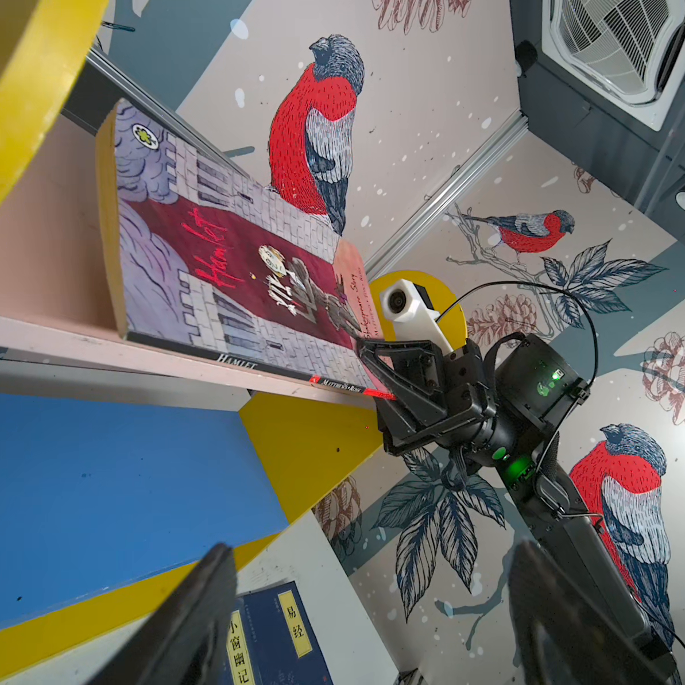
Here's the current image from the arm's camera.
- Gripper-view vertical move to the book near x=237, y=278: Up
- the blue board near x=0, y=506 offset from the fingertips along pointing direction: 17.1 cm
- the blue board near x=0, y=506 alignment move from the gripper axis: Left: 30.6 cm and down: 17.5 cm
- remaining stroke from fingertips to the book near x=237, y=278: 13.2 cm
